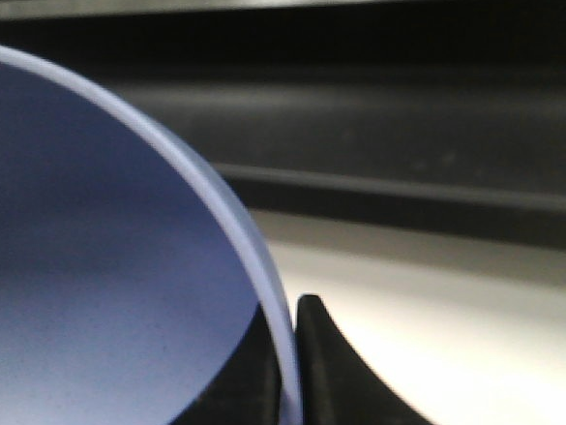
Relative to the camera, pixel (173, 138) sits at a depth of 94 millimeters.
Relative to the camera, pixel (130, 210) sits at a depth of 138 millimeters.
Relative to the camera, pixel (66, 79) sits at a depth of 92 millimeters.
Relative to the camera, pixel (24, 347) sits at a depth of 149 millimeters.
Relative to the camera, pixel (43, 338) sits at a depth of 150 millimeters.
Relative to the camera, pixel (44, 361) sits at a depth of 150 millimeters.
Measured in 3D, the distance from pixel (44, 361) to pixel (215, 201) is 99 millimeters.
